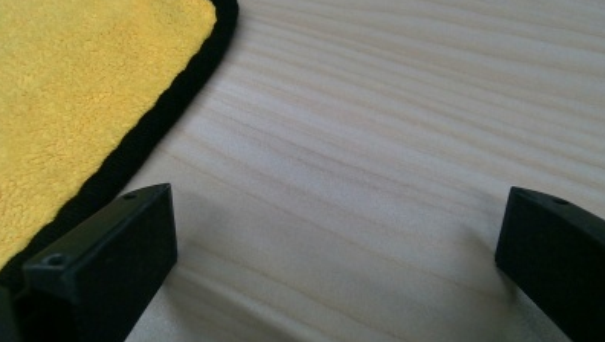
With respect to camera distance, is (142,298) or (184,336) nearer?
(142,298)

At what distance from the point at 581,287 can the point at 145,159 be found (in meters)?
0.119

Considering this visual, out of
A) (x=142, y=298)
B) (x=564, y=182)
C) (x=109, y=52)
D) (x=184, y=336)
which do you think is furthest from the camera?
(x=109, y=52)

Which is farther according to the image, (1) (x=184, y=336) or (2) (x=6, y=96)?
(2) (x=6, y=96)

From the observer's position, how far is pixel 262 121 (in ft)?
0.389

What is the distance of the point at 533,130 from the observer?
11.7 cm

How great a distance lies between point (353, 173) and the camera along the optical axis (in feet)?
0.358

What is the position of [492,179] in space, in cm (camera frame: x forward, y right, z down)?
(10.8, 6.2, 0.3)

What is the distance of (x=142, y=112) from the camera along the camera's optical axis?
0.378 feet

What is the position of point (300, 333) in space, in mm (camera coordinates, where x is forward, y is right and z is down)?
(88, -1, 43)

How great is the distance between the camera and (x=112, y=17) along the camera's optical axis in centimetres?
13.7

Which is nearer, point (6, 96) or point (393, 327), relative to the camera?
point (393, 327)

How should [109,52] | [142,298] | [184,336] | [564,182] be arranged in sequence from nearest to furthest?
[142,298]
[184,336]
[564,182]
[109,52]

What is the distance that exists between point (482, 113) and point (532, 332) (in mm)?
72

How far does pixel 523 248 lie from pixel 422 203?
0.106 feet

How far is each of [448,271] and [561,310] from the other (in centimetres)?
3.0

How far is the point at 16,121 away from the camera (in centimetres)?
11.3

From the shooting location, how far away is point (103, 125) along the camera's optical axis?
11.3 centimetres

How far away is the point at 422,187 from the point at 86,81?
125 millimetres

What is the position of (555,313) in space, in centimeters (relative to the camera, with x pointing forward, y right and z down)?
(6.9, 5.3, 3.0)

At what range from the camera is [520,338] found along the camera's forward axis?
0.286 feet

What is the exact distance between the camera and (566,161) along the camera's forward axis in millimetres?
111

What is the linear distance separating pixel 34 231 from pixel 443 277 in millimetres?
118
